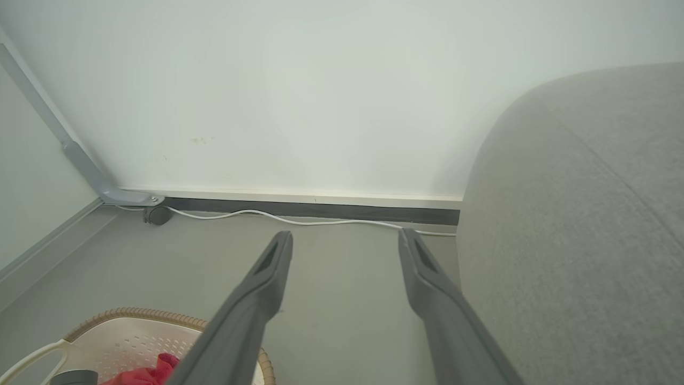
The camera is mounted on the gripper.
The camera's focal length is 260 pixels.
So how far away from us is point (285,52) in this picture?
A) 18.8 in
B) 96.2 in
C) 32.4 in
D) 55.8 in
A
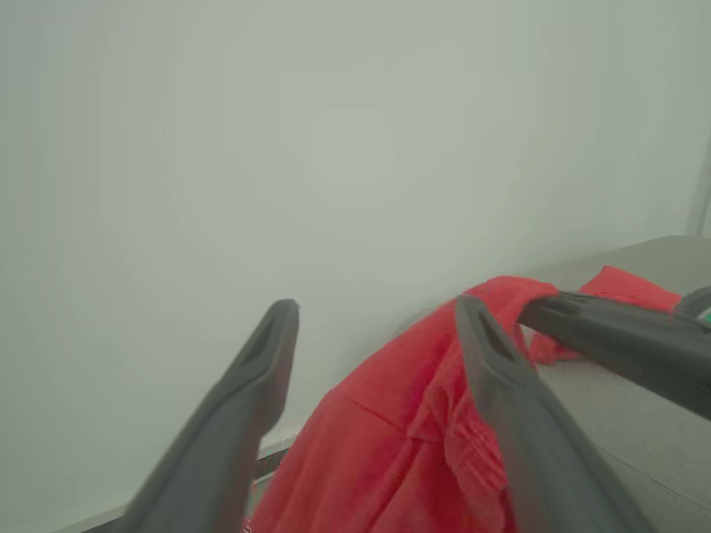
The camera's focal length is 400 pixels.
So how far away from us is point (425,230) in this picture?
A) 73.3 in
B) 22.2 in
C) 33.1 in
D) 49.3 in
C
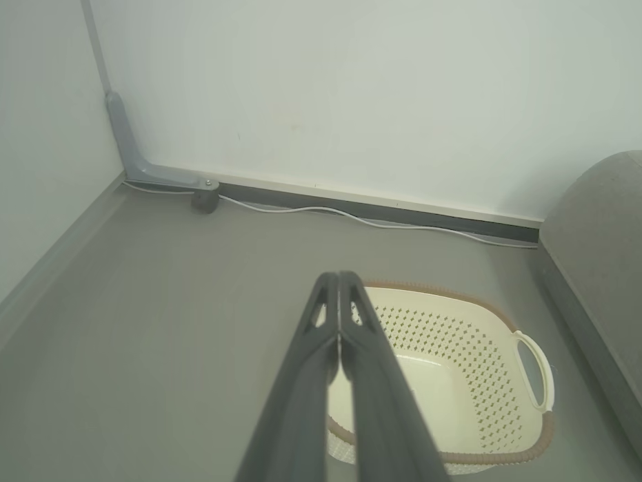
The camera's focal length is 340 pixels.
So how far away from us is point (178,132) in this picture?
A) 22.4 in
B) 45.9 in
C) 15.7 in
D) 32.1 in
D
